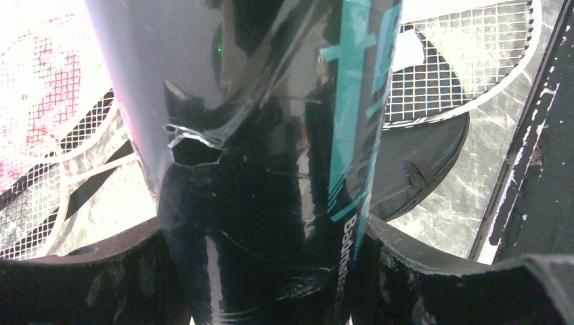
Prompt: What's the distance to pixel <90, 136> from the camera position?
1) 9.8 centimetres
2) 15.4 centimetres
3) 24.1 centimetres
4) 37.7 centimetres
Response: 4

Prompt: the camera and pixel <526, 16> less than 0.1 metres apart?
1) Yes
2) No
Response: 2

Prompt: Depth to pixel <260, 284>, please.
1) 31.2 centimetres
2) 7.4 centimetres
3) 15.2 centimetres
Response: 2

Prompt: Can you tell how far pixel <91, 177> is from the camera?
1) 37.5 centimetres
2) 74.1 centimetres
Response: 1

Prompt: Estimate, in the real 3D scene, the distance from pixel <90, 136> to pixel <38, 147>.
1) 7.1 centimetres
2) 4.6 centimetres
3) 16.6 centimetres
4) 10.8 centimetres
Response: 1

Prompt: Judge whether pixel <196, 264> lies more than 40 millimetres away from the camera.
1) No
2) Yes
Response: 2

